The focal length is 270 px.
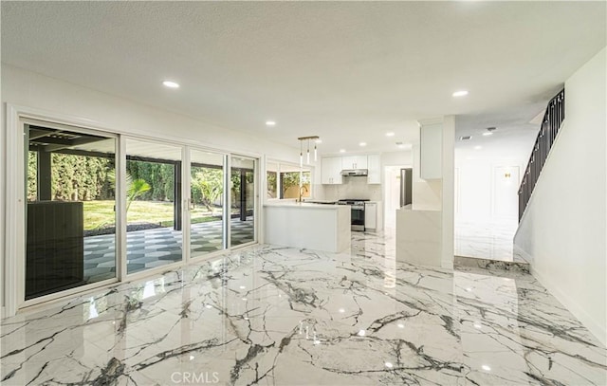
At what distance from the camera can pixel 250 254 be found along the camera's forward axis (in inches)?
195

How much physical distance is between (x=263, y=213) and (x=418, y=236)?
3.19 metres

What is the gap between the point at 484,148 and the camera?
718 centimetres

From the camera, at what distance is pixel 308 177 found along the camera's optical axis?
797 cm

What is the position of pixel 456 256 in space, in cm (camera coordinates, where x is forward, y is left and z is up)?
(436, -249, -103)

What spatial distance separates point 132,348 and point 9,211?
1.87 metres

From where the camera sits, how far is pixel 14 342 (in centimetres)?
212

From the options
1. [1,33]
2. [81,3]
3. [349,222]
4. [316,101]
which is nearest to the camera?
[81,3]

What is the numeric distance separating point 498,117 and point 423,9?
11.1 feet

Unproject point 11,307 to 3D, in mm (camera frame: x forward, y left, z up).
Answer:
(2555, 2779, -1093)

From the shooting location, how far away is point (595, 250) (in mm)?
2312

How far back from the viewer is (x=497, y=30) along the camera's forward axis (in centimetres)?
193

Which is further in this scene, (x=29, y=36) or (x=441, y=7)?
(x=29, y=36)

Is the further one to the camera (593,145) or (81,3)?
(593,145)

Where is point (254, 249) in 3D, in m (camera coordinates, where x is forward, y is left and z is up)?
(5.35, 0.97, -1.14)

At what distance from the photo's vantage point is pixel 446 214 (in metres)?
4.12

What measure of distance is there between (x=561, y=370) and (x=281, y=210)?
4.62 m

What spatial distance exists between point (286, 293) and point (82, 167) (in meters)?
2.87

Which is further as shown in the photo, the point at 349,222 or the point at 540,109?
the point at 349,222

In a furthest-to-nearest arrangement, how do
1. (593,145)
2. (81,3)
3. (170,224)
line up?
(170,224), (593,145), (81,3)

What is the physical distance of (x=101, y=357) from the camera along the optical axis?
1.94 m

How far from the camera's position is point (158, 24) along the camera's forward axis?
1876 mm

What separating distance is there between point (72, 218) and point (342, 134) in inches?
177
